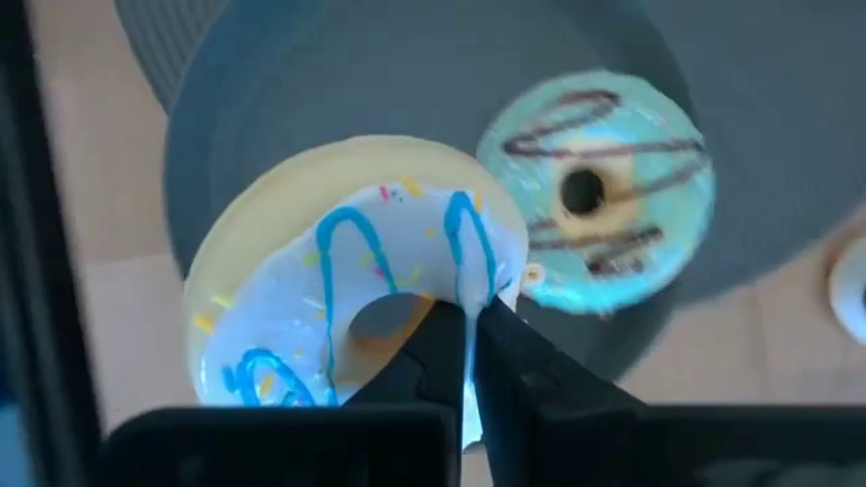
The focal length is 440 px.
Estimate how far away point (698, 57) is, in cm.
17.3
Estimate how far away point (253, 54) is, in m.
0.158
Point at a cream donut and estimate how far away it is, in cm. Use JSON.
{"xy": [376, 218], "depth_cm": 8.9}
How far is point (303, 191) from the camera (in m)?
0.089
